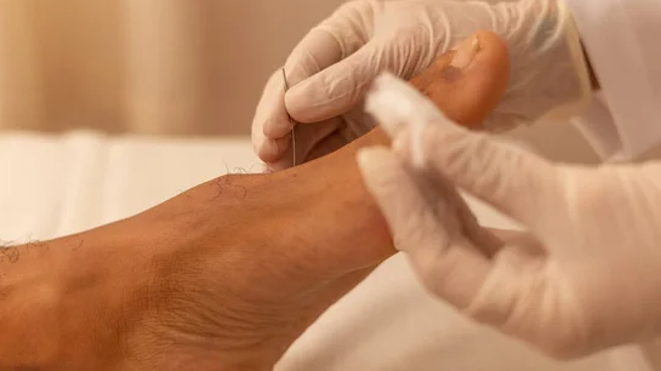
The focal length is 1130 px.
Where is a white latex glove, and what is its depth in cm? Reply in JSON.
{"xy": [408, 55], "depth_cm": 56.5}
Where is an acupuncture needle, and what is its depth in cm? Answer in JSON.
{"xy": [291, 121], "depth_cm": 55.9}
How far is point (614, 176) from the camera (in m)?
0.42
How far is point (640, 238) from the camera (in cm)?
41.5
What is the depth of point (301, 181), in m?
0.51
